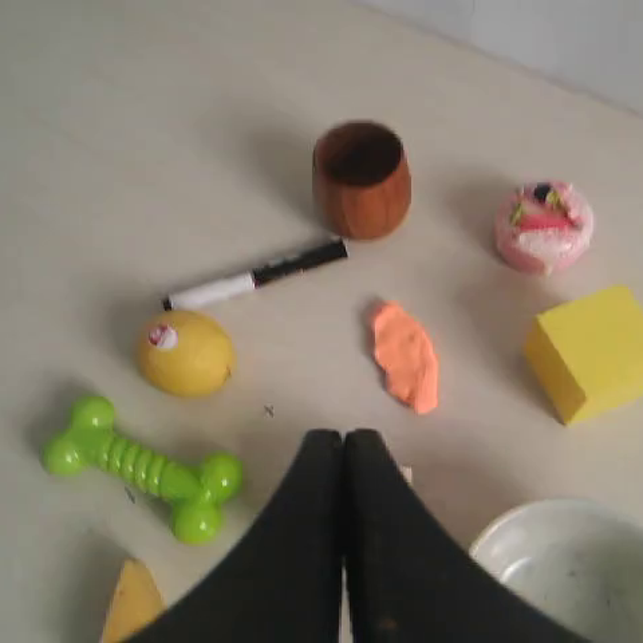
The forward distance from the fingertips along the gripper's axis to the white bowl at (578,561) is 20 centimetres.
The lateral offset of the white bowl from the gripper fingertips is 14 centimetres right.
Viewed through the wrist-mounted camera, the white bowl is displaced vertically from the gripper's boresight by 20 centimetres down.
